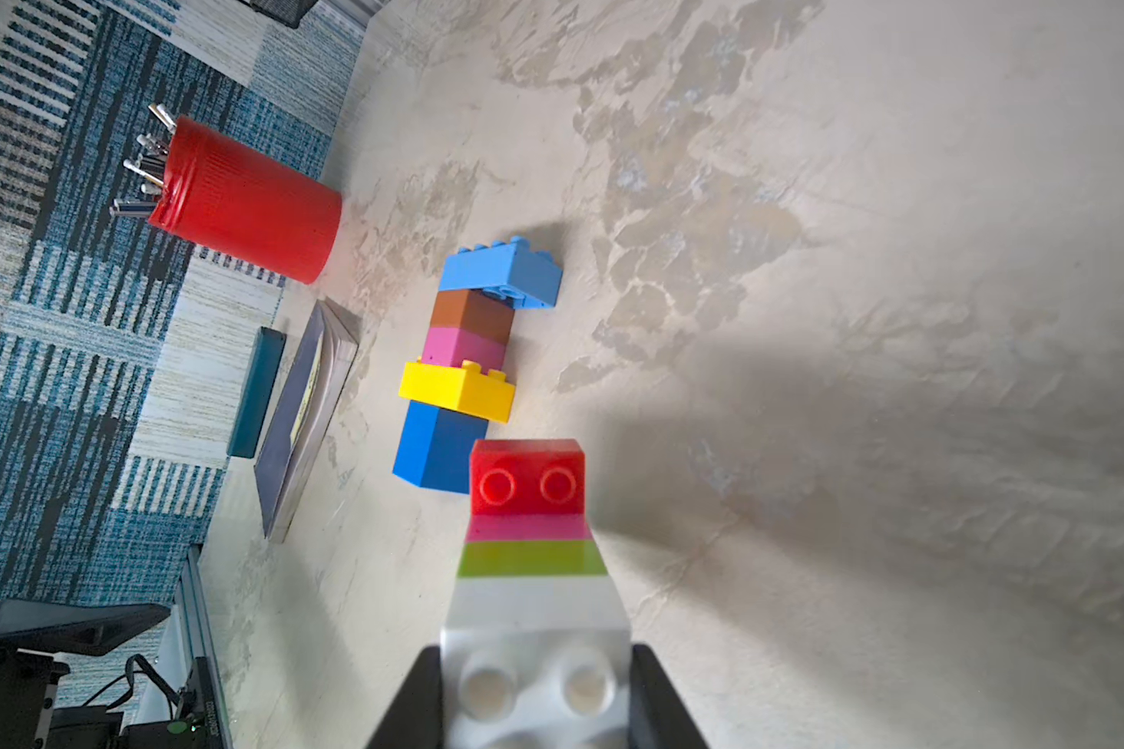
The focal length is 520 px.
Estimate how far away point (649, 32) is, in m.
0.257
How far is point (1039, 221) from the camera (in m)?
0.130
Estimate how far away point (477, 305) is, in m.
0.269
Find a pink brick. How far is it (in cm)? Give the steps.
Location: (452, 347)
Endpoints: (425, 343), (504, 353)
Apparent size = √((504 - 425)² + (353 - 343)²) = 80 px
Actual size ≈ 4.2 cm
Distance from the camera = focal length × actual size / apparent size = 520 × 4.2 / 80 = 27.3 cm
